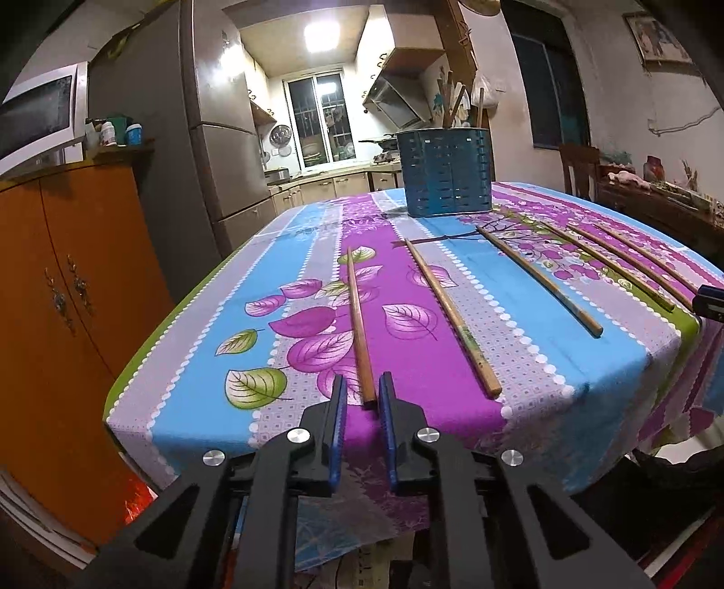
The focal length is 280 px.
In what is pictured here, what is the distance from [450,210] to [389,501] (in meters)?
0.406

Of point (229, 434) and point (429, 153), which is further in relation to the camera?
point (429, 153)

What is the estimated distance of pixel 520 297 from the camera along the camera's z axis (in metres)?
0.180

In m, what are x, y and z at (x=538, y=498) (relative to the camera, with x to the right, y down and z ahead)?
(0.043, 0.045, 0.045)

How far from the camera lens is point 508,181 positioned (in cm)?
144.0

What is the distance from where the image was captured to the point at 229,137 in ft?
2.738

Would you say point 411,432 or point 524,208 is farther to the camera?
point 524,208

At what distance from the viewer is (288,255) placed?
35.6 centimetres

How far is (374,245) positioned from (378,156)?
2531mm

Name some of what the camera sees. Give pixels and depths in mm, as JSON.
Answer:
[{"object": "blue holder", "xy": [446, 172], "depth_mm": 377}, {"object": "tablecloth", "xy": [566, 363], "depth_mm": 118}, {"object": "chopstick", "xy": [359, 326], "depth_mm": 183}]

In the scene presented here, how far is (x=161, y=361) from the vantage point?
18.5cm

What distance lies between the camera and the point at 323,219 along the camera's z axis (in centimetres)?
53.2

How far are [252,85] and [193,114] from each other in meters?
1.953

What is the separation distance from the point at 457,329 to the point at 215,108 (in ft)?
3.560

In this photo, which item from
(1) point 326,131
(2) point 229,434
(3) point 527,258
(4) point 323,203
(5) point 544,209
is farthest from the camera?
(1) point 326,131

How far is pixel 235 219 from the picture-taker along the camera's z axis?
887mm

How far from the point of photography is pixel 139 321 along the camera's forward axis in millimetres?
631

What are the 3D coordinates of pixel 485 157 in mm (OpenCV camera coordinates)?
(195, -236, 358)
